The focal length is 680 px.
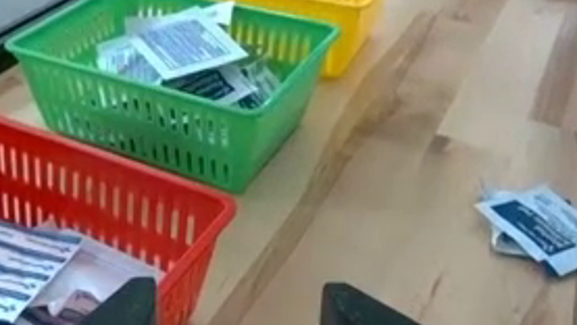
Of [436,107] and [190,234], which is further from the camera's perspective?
[436,107]

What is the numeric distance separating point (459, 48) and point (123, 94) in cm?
27.4

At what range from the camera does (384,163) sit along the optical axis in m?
0.38

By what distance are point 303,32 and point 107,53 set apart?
11.1cm

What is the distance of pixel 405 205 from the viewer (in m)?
0.35

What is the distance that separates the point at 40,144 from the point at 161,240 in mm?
67

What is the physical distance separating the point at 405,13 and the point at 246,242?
1.000ft

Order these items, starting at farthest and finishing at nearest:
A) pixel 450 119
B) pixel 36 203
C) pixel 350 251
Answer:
pixel 450 119
pixel 350 251
pixel 36 203

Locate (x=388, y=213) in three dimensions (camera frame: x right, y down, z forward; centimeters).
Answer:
(4.8, 2.5, 34.3)

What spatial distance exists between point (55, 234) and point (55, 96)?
0.10m

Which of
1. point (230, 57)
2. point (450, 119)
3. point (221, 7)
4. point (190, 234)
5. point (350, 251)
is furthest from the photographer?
point (450, 119)

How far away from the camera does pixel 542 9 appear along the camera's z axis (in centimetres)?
57.7

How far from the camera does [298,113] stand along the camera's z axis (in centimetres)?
39.0

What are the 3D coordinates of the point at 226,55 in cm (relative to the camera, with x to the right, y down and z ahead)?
(-3.3, -5.5, 34.9)

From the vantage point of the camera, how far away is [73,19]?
1.278ft

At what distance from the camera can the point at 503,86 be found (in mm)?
463

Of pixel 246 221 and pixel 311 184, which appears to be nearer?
pixel 246 221

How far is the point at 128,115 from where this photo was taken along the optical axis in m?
0.34

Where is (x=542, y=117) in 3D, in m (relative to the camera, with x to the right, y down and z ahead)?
(0.150, -0.026, 0.432)

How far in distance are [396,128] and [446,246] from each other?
0.341 feet

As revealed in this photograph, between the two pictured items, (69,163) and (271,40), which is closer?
(69,163)

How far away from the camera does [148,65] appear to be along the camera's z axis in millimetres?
342

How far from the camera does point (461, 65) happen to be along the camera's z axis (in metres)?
0.49
